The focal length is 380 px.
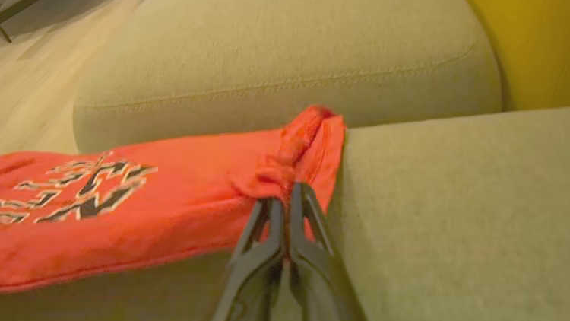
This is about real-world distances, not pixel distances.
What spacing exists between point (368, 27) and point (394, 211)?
11.37 inches

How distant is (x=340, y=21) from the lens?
1.470 ft

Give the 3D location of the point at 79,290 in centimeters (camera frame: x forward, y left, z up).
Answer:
(21.1, 11.7, -7.4)

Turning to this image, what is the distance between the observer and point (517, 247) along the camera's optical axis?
0.18 m

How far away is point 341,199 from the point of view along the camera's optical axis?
0.23 metres

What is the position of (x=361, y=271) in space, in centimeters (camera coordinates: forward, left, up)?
(18.7, -3.8, -5.5)

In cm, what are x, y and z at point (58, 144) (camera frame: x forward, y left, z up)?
(104.9, 64.1, 4.6)

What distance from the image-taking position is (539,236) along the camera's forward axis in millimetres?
183

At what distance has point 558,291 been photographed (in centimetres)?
16.2

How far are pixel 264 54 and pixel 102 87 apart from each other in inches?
8.72

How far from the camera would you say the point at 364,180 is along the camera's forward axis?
0.767ft

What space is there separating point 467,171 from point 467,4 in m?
0.32

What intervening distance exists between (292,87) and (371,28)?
11.2 cm

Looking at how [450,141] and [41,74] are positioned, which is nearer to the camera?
[450,141]

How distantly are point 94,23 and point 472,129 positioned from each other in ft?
6.13

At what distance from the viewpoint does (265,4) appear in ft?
1.67

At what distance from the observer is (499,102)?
42.0 cm

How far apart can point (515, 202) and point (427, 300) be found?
0.08 metres

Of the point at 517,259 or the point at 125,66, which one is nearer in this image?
the point at 517,259

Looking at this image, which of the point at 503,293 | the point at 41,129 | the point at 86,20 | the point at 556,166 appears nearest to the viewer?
the point at 503,293

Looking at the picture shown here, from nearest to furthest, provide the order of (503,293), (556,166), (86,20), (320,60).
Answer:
(503,293)
(556,166)
(320,60)
(86,20)

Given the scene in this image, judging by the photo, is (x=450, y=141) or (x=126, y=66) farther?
(x=126, y=66)

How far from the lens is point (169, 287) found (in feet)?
0.65
